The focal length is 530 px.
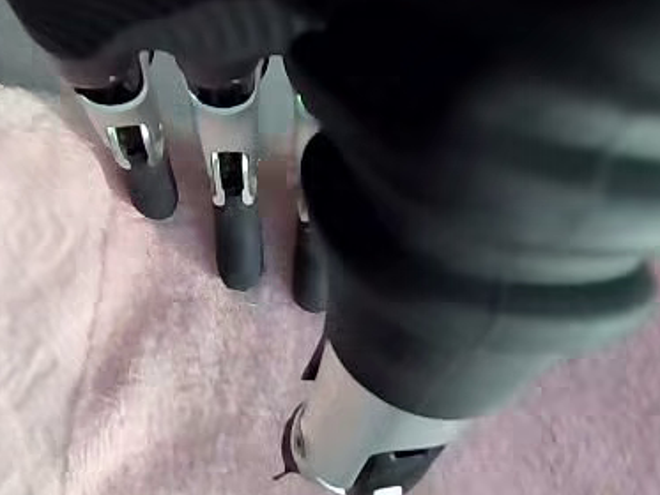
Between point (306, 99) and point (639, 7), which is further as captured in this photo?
point (306, 99)

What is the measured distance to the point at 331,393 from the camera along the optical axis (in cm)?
7.7

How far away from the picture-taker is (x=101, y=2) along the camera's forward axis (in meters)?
0.08

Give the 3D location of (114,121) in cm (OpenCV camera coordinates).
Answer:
(-5.0, -2.9, 12.4)

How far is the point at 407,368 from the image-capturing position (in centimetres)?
6.6

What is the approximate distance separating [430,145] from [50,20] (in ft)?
0.23

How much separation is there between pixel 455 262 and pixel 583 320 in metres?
0.01

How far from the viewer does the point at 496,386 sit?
6.5 centimetres

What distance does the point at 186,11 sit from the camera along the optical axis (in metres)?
0.08

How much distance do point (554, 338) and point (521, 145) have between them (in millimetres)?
22

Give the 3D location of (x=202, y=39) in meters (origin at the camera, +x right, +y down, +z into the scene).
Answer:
(-0.019, -0.031, 0.083)

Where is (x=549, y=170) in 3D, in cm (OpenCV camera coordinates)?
(2.0, -0.7, 5.1)

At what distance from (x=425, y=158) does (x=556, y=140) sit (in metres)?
0.01

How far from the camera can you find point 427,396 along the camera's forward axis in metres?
0.07

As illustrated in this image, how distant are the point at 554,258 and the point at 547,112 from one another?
15 millimetres

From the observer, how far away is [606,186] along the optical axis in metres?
0.05

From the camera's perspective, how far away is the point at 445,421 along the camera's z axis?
0.233 ft

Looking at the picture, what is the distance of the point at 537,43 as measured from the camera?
46 millimetres
